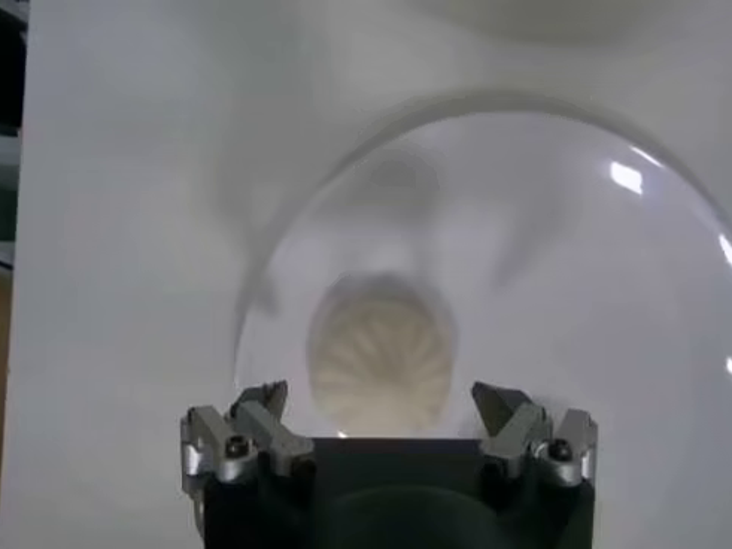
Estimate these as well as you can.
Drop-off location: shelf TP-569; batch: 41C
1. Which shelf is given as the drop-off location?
Shelf TP-569
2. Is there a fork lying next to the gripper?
No, there isn't.
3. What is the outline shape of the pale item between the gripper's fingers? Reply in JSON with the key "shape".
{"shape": "round"}
4. how far apart the flat white plate at (652, 282) and the pleated cream-white dough bun at (380, 357)
17.4 cm
5. What's the camera's distance to the flat white plate at (652, 282)?
30.5 cm
6. What's the distance from my viewpoint to the pleated cream-white dough bun at (380, 357)?
28.5 cm
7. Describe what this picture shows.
A black and silver robot gripper is over a shiny white plate with a round, cream-coloured, pleated bun on it, all on a pale surface.
